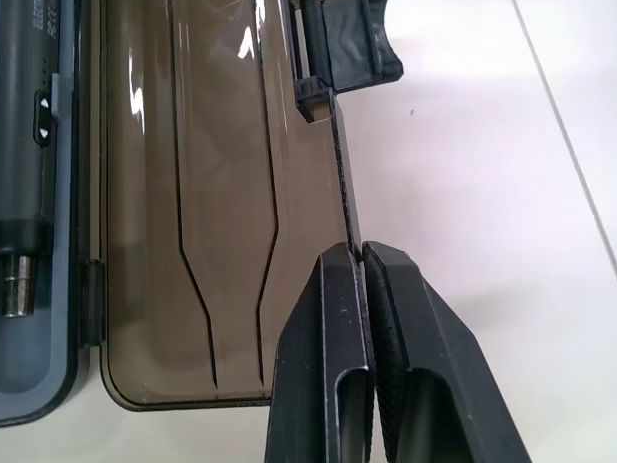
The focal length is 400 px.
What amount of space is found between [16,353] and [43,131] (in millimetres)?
76

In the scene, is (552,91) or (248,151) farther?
(552,91)

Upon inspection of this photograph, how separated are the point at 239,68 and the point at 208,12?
2.9 centimetres

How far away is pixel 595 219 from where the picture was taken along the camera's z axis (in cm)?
20.8

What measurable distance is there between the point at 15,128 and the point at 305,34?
0.343 feet

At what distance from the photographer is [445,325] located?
0.218 feet

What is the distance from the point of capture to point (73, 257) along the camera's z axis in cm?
13.4

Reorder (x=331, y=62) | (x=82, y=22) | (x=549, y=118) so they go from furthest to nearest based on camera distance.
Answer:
1. (x=549, y=118)
2. (x=82, y=22)
3. (x=331, y=62)

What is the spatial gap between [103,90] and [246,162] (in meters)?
0.07

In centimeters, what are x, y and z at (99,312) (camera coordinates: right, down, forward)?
(-7.1, 2.7, 13.2)

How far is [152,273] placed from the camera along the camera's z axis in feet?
0.46

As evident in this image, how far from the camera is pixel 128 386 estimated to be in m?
0.13

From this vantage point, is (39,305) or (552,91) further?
(552,91)

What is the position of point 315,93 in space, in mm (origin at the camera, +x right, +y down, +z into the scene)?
(2, -39, 112)

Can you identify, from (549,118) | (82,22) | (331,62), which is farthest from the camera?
(549,118)

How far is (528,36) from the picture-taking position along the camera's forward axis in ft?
0.76

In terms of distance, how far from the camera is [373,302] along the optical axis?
75 mm

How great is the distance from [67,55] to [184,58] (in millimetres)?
44

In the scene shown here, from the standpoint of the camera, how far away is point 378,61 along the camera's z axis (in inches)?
4.45

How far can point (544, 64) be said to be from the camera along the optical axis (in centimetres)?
23.0

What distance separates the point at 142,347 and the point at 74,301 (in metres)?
0.03

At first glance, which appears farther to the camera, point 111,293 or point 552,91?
point 552,91

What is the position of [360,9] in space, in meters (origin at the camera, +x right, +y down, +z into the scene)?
(0.015, -0.065, 0.115)
